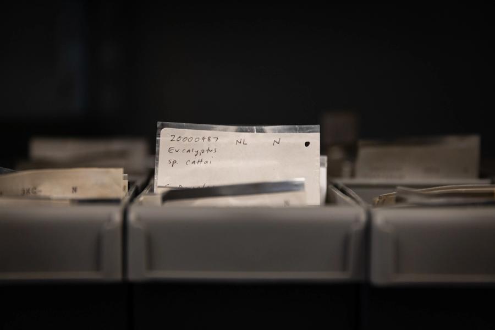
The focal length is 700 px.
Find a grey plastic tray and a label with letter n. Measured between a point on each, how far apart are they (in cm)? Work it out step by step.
Grey plastic tray: pixel (246, 243), depth ≈ 50.1 cm
Label with letter n: pixel (235, 156), depth ≈ 58.6 cm
Offset across the image ≈ 6.4 cm
Depth offset = 58.6 - 50.1 = 8.5 cm
Distance = sqrt(offset across the image^2 + depth offset^2) = sqrt(6.4^2 + 8.5^2) = 10.6 cm
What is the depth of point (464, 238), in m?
0.496
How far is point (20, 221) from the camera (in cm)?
49.7
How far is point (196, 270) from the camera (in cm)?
50.4
